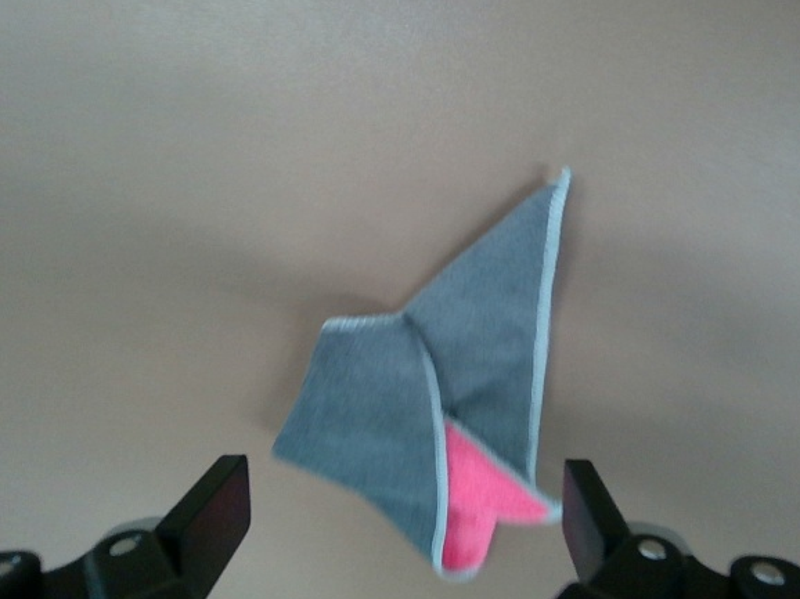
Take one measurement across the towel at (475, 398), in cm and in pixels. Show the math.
Actual size ≈ 14.2 cm
Endpoints: (412, 298), (552, 520)
Size in the image = √((552 − 412)² + (520 − 298)²) = 262 px
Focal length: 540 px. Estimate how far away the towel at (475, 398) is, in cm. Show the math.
Distance = focal length × actual size ÷ size in the image = 540 × 14.2 ÷ 262 = 29.3 cm
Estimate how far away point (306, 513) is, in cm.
32.6
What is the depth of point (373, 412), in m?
0.285
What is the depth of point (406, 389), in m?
0.280
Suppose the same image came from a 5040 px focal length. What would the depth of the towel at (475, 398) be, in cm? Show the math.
Distance = focal length × actual size ÷ size in the image = 5040 × 14.2 ÷ 262 = 273.2 cm
